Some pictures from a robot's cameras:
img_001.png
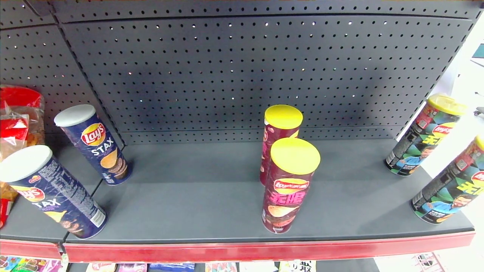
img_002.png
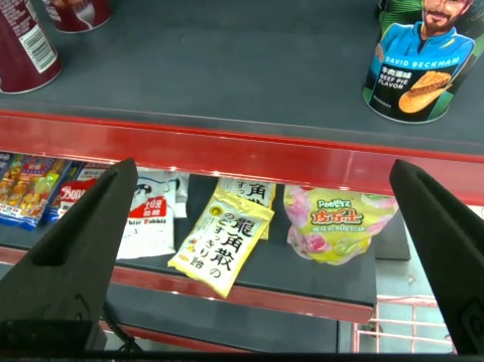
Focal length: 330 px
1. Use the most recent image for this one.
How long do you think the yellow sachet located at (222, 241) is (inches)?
7
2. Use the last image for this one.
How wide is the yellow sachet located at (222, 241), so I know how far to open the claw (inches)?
5
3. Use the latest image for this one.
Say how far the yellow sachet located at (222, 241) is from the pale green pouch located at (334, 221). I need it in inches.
9
